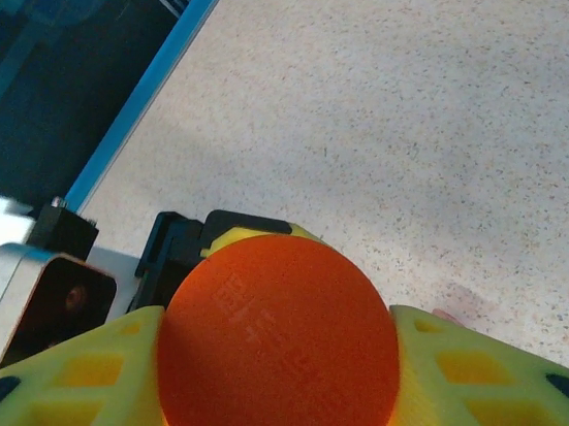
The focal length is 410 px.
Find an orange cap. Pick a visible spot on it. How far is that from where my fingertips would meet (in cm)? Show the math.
Where the fingertips would meet: at (279, 332), depth: about 9.3 cm
Orange cap: at (277, 333), depth: about 8.1 cm
Ahead = object depth - fingertip depth = 8.1 - 9.3 = -1.2 cm
Right of the fingertips: about -0.1 cm
Down from the fingertips: about -0.4 cm
Total distance = sqrt(ahead^2 + right^2 + down^2) = sqrt((-1.2)^2 + (-0.1)^2 + (-0.4)^2) = 1.3 cm
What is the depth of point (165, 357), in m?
0.07
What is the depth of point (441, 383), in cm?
6.0
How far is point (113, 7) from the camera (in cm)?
65.1
